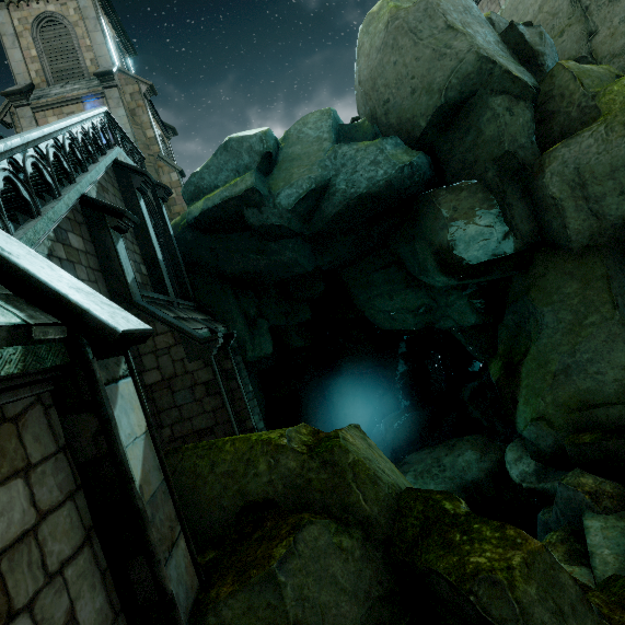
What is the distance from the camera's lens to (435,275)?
12.6 meters

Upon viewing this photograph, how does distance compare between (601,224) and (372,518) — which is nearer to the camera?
(372,518)

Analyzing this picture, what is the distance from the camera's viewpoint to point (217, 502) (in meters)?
4.03

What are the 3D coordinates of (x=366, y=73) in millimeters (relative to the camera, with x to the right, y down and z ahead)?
(1749, -7730, 11242)

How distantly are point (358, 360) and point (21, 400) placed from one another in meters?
23.1

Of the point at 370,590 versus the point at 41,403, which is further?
the point at 370,590

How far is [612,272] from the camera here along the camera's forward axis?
28.5ft

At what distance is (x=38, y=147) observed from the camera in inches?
257

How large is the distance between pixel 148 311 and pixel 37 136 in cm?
365

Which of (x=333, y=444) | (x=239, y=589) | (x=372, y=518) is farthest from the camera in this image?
(x=333, y=444)

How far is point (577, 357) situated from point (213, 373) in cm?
932

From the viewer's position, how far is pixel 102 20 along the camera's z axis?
18843 millimetres

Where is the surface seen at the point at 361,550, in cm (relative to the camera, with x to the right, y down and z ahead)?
(53, 252, 373)

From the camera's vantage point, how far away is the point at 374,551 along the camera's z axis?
12.5 ft

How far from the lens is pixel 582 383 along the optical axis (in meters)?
9.08

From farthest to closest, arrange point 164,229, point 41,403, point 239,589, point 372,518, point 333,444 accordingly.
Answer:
point 164,229 → point 333,444 → point 372,518 → point 239,589 → point 41,403

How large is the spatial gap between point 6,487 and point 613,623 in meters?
5.14

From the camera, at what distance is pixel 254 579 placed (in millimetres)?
3132

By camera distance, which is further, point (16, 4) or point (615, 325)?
point (16, 4)

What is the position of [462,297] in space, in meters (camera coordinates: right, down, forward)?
(5.75, -0.59, 13.25)

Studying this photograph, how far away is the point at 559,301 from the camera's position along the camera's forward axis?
9.56 metres

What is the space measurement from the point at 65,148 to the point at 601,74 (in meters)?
13.9

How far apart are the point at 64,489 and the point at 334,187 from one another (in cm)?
1109
